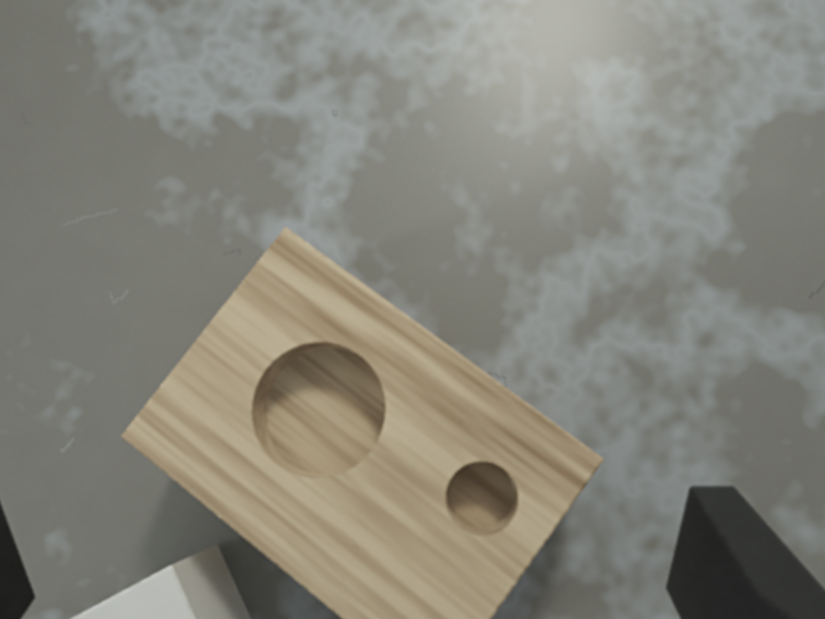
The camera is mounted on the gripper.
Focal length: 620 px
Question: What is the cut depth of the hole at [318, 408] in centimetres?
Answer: roughly 1.1 centimeters

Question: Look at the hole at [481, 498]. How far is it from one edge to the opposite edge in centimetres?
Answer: roughly 1.5 centimeters

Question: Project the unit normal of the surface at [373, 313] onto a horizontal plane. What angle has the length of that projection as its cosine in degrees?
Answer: roughly 90°

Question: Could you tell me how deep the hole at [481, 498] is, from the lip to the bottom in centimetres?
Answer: roughly 1.1 centimeters

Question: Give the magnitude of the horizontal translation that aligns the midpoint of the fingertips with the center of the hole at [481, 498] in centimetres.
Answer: roughly 2.3 centimeters

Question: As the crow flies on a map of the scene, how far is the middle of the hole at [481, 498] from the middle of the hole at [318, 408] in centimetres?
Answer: roughly 3.9 centimeters

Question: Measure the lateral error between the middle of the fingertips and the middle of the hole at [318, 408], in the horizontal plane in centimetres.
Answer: roughly 2.6 centimeters

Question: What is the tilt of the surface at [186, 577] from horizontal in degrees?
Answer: roughly 89°

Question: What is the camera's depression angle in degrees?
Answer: roughly 78°

